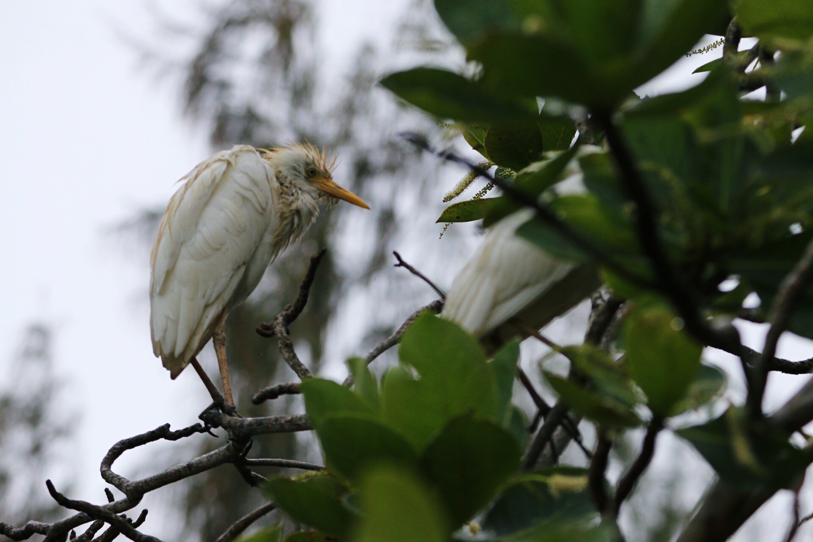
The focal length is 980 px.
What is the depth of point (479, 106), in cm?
87.7
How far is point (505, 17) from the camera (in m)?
0.900
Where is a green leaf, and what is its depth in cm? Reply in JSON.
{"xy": [453, 97], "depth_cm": 87.5}
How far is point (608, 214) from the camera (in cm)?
90.5
